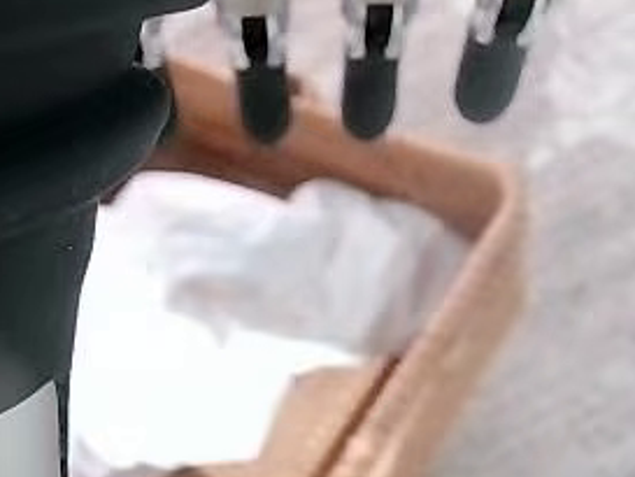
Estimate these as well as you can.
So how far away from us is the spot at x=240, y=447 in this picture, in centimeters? 42.6
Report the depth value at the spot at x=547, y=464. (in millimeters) 473
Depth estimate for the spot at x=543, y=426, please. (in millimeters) 485
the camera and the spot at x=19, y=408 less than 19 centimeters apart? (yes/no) Yes.
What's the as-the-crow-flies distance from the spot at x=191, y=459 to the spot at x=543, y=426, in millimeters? 230
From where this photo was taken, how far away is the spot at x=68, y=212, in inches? 2.9
